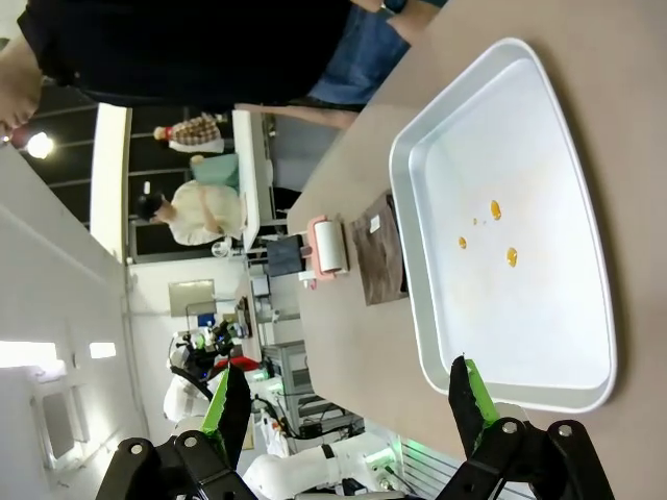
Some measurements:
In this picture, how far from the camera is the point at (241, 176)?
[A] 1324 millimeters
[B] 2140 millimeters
[B] 2140 millimeters
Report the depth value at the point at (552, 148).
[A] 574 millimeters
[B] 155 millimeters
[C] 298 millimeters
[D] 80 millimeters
[C] 298 millimeters
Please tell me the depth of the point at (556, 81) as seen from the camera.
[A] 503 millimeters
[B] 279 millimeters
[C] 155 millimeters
[B] 279 millimeters
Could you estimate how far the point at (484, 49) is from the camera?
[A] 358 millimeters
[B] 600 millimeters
[A] 358 millimeters
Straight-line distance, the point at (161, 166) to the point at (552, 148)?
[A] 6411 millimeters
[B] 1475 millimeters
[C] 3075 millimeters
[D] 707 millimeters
[A] 6411 millimeters
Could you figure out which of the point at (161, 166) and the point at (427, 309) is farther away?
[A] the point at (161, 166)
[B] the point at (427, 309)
[A] the point at (161, 166)
